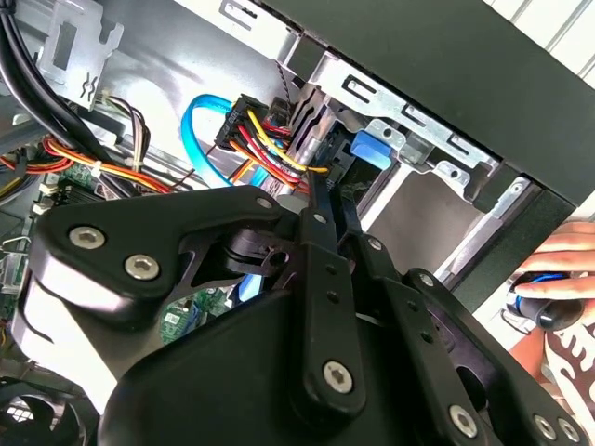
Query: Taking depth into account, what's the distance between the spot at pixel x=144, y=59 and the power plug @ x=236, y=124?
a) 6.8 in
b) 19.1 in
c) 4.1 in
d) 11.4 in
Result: a) 6.8 in
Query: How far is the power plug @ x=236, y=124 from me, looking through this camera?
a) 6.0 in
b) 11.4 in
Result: a) 6.0 in
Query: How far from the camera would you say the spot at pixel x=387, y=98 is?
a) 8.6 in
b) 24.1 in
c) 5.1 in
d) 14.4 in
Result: c) 5.1 in
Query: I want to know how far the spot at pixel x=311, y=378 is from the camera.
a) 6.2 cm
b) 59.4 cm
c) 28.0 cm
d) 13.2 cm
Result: a) 6.2 cm
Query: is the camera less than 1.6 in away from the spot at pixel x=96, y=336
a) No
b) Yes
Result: a) No
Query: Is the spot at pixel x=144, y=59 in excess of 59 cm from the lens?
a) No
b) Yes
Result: a) No
